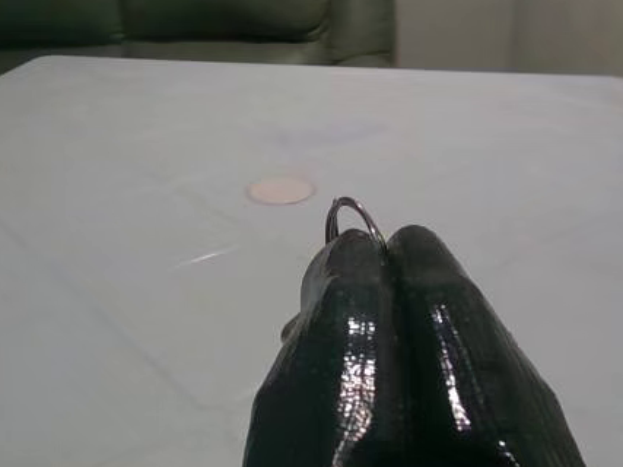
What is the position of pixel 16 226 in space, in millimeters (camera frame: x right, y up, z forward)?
(-189, 4, 392)

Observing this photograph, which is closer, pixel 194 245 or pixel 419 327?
pixel 419 327

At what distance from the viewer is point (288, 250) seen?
0.361 m

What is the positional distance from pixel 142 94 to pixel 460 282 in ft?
2.570

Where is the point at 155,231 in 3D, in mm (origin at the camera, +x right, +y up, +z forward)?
(-99, 2, 386)

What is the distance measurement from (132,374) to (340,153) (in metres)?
0.287

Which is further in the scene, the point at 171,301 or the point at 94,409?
the point at 171,301

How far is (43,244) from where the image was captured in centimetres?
37.2

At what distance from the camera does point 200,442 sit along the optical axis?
0.232 m

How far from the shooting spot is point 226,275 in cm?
33.8

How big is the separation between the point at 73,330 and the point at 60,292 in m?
0.039

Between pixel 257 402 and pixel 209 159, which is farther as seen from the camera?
pixel 209 159

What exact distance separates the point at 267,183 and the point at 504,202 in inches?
6.75

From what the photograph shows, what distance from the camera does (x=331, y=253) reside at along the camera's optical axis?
0.092 meters

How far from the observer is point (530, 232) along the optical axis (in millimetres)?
381

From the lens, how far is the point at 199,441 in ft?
0.763

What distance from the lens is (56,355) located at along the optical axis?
0.280 meters
